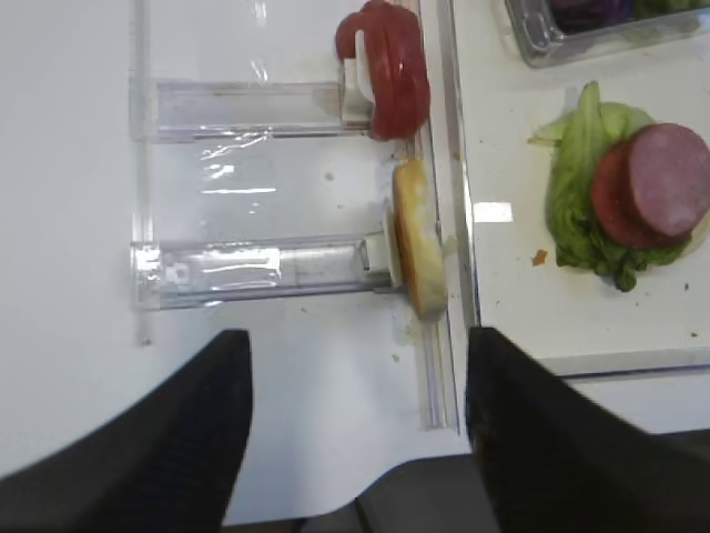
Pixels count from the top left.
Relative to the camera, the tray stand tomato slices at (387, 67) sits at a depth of 30 centimeters.
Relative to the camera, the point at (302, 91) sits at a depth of 35 centimeters.
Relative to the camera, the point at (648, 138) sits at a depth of 32 centimeters.
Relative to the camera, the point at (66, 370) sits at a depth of 31 centimeters.
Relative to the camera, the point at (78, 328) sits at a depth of 32 centimeters.
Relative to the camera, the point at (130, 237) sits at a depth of 33 centimeters.
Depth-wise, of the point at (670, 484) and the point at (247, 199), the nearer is the point at (670, 484).
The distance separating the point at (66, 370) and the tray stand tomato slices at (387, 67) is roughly 25 centimeters.
